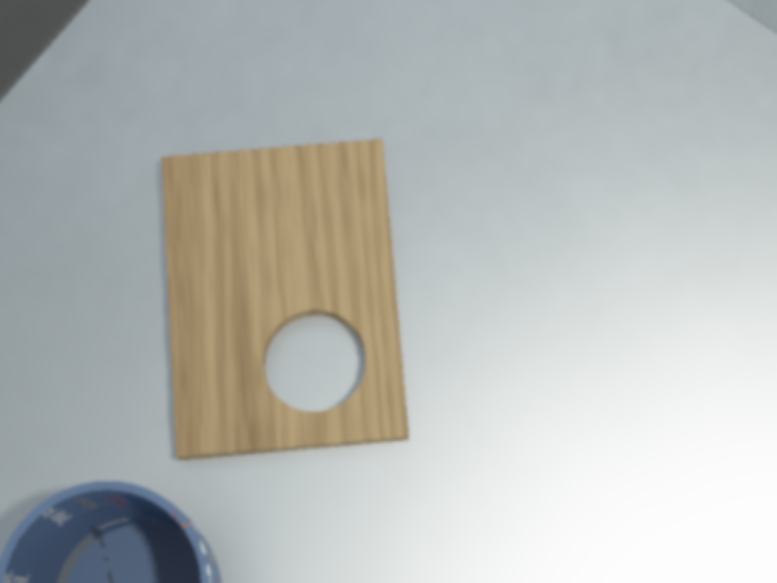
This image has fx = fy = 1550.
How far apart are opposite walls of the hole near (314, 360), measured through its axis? 4.5 centimeters
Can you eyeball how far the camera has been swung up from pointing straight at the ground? 14 deg
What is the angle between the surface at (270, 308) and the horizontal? 0 deg
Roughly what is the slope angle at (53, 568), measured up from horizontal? 84 deg
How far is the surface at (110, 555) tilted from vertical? 90 deg
